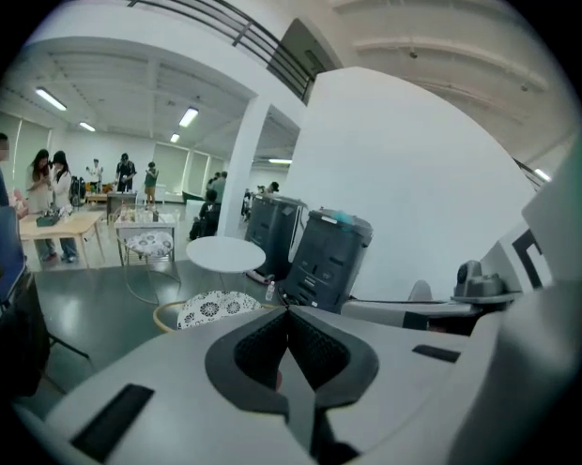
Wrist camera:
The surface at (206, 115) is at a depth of 2393 mm.
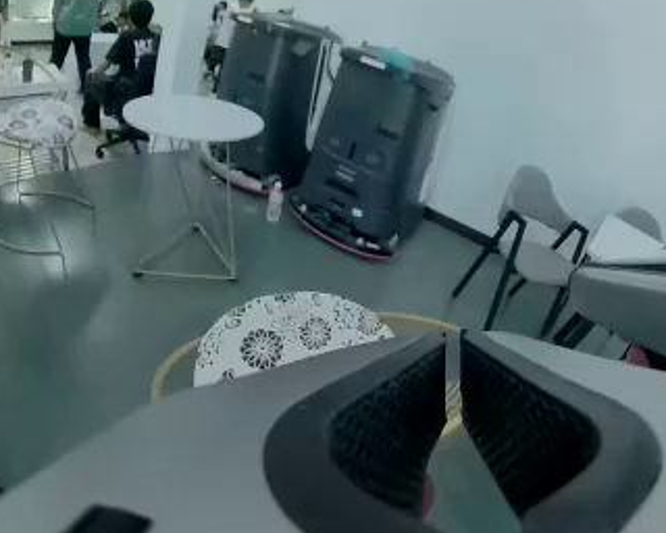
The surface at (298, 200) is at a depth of 1886 mm.
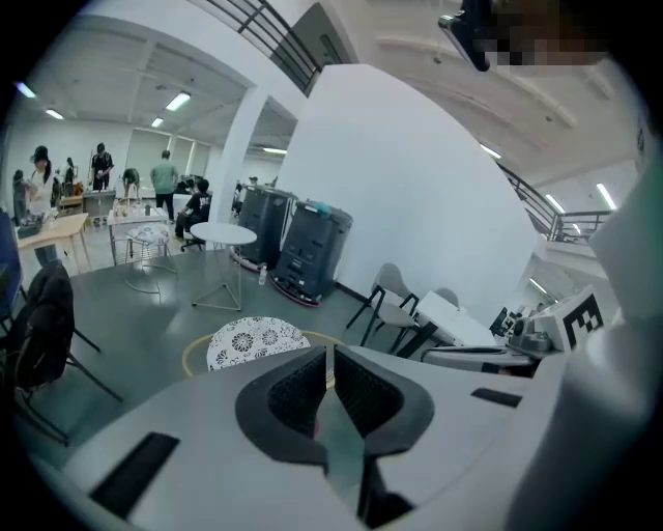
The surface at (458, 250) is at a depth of 1632 mm.
